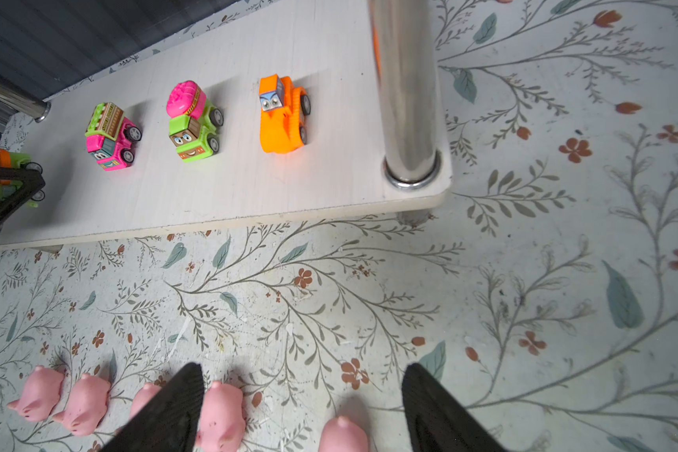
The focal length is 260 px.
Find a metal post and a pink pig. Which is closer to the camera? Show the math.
Metal post: at (401, 34), depth ≈ 7.3 cm
Pink pig: at (39, 398), depth ≈ 26.7 cm
Comparison: 7.3 < 26.7
Closer: metal post
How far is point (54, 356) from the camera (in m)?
0.305
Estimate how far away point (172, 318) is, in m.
0.260
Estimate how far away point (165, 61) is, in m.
0.284
